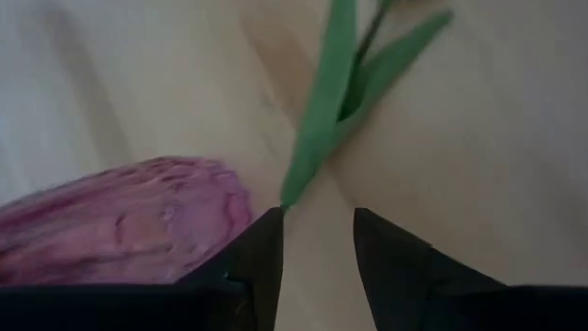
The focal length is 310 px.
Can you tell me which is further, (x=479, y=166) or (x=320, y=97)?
(x=320, y=97)

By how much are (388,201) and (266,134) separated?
71 millimetres

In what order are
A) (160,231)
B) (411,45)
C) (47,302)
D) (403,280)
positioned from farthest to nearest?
(160,231) → (411,45) → (403,280) → (47,302)

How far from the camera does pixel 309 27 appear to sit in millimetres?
154

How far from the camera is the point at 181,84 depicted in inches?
7.53

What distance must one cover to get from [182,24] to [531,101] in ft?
0.61

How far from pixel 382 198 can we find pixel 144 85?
169 mm

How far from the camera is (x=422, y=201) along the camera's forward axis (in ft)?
0.43

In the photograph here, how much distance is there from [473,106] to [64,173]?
285 millimetres

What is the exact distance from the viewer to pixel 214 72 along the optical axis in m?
0.18

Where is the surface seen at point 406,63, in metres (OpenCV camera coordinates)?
(0.049, -0.044, 0.134)

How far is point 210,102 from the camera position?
0.595ft

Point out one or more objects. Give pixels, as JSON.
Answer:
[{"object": "pink vase", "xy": [124, 218]}]

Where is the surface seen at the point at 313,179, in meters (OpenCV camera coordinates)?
(0.009, 0.007, 0.153)

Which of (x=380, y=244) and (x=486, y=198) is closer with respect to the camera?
(x=380, y=244)

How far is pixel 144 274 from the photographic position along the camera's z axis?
0.15m

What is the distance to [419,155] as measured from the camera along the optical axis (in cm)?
13.2

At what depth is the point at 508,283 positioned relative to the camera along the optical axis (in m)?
0.12
